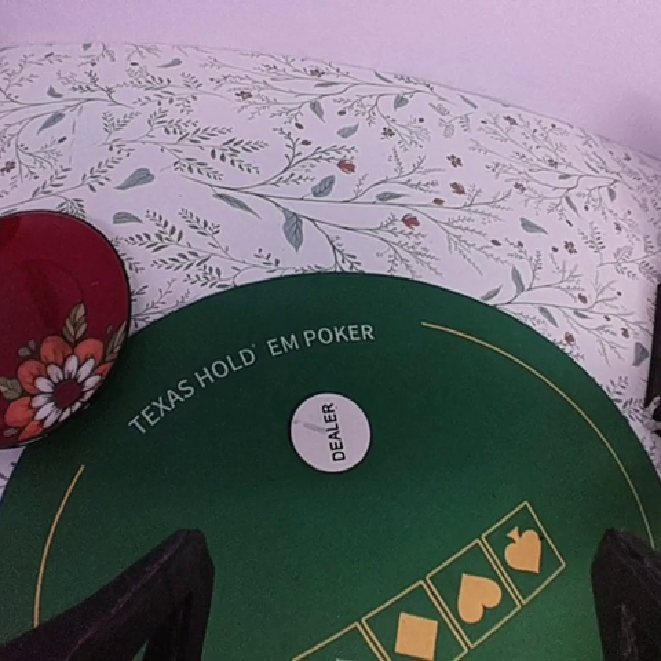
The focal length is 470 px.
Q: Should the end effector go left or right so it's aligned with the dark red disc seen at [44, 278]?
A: left
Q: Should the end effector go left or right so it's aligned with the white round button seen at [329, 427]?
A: left
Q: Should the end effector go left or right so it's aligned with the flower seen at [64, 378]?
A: left
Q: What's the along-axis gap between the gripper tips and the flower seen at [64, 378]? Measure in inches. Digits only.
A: 4.7
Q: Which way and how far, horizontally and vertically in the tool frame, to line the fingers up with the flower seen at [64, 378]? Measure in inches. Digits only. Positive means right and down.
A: (-7.5, 1.3)
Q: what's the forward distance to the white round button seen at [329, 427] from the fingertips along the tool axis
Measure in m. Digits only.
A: 0.152
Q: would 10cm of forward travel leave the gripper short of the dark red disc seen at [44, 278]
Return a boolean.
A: True
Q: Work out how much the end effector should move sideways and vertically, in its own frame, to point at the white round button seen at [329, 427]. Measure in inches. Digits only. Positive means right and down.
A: (-1.7, 3.2)
